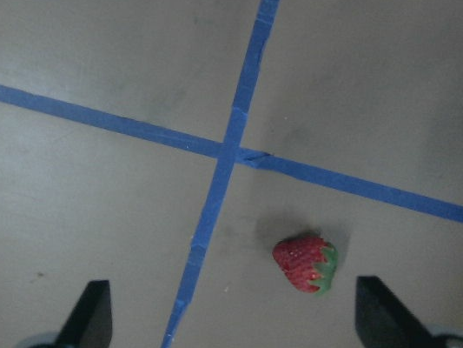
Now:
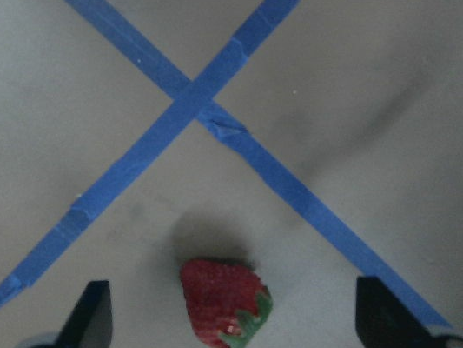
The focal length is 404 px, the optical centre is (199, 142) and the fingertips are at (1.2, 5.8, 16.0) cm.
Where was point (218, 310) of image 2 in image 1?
[301, 268]
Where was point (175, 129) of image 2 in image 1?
[227, 174]
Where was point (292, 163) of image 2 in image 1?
[308, 160]
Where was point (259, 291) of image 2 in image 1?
[322, 247]
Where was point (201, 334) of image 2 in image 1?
[299, 286]
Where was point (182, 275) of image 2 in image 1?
[274, 257]
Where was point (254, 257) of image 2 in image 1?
[314, 225]
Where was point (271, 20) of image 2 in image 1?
[249, 86]
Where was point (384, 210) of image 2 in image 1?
[385, 159]
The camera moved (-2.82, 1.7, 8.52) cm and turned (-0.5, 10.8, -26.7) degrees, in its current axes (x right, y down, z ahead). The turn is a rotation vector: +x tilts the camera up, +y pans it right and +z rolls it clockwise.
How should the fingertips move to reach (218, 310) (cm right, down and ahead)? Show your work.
Same point in image 1: (301, 268)
Lens distortion: small
With the camera's turn undone = (301, 268) rotated by (0.5, -10.8, 26.7) degrees = (161, 277)
Disparity in x = 161 - 218 = -57 px
Pixels from centre = 161 - 199 = -38 px
Depth = (focal length × move right - pixels from centre × move ahead) / disparity = (404 × (-2.82) - (-38) × 8.52) / (-57) = (-1139.28 - (-323.76)) / (-57) = -815.52 / (-57) = 14.3 cm
Right of the camera = (x - centre x) × depth / focal length = (218 - 199) × 14.3 / 404 = 0.7 cm
Down from the camera = (y - centre y) × depth / focal length = (310 - 142) × 14.3 / 404 = 5.9 cm
Offset = (right, down, depth) - fingertips = (0.7, 5.9, 14.3) - (1.2, 5.8, 16.0) = (-0.5, 0.1, -1.7) cm
If I closed now, would that point be between the fingertips? yes
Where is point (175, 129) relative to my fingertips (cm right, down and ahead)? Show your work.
Same point in image 1: (227, 174)
Lens distortion: small
With the camera's turn undone = (227, 174) rotated by (0.5, -10.8, 26.7) degrees = (137, 162)
Disparity in x = 137 - 175 = -38 px
Pixels from centre = 137 - 199 = -62 px
Depth = (focal length × move right - pixels from centre × move ahead) / disparity = (404 × (-2.82) - (-62) × 8.52) / (-38) = (-1139.28 - (-528.24)) / (-38) = -611.04 / (-38) = 16.1 cm
Right of the camera = (x - centre x) × depth / focal length = (175 - 199) × 16.1 / 404 = -1.0 cm
Down from the camera = (y - centre y) × depth / focal length = (129 - 142) × 16.1 / 404 = -0.5 cm
Offset = (right, down, depth) - fingertips = (-1.0, -0.5, 16.1) - (1.2, 5.8, 16.0) = (-2.2, -6.3, 0.1) cm
If I closed now, would that point be between the fingertips? no
